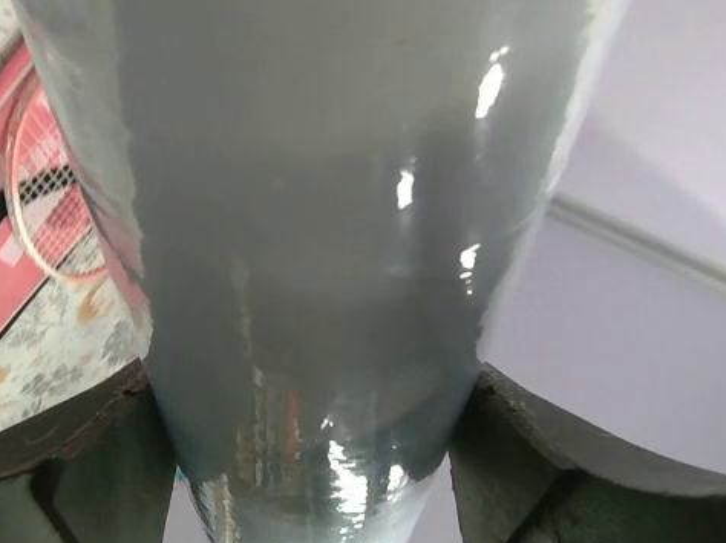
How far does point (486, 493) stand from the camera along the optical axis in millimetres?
105

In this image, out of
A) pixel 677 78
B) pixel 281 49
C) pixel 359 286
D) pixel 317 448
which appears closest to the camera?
pixel 281 49

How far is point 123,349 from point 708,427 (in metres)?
0.854

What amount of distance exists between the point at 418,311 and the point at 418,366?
13 millimetres

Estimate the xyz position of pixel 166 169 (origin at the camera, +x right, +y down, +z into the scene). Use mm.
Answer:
(-22, -12, 66)

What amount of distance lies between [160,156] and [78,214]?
43.7 cm

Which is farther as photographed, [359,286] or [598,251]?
[598,251]

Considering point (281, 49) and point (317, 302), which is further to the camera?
point (317, 302)

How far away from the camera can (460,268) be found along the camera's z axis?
0.265 ft

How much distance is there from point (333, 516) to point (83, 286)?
0.495 metres

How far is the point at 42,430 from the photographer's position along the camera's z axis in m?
0.083

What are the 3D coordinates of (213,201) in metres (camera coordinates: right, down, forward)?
(-0.017, -0.008, 0.068)

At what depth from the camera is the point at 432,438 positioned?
0.111 meters

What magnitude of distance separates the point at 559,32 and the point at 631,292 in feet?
3.338

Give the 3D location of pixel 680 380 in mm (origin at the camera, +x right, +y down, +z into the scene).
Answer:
(490, 168, 953)

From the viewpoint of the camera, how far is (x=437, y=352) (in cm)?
9.2

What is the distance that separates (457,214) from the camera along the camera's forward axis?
0.241ft

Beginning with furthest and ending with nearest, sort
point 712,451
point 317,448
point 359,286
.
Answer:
point 712,451 → point 317,448 → point 359,286

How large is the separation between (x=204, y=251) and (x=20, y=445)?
3.7 centimetres

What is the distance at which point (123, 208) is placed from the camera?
73mm

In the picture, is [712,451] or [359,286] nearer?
[359,286]

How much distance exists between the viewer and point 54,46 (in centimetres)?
6.2

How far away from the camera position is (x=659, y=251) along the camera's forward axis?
984mm
